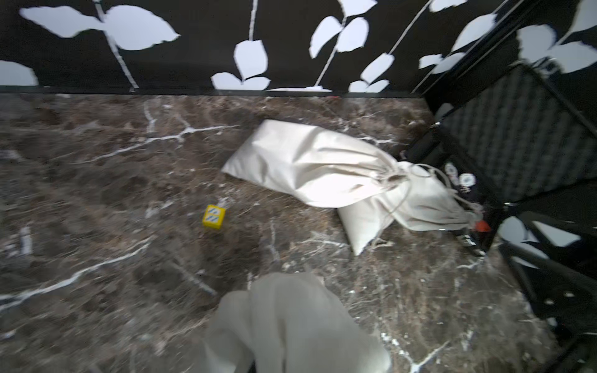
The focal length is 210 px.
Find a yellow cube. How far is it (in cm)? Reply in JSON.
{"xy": [213, 216], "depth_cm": 35.3}
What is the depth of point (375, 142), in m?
0.586
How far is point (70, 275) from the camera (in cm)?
29.3
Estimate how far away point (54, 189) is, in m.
0.325
